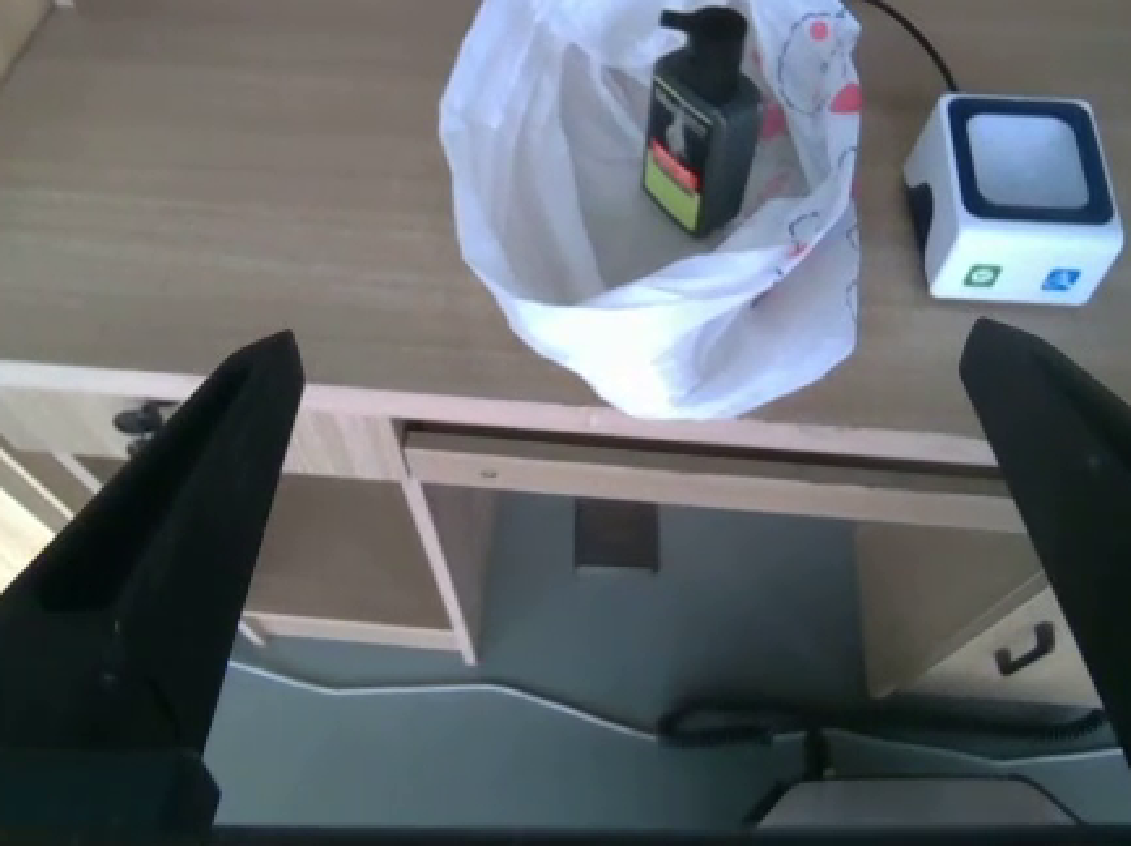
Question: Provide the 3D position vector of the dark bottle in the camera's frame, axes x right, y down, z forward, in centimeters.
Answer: (8.2, -15.9, 46.0)

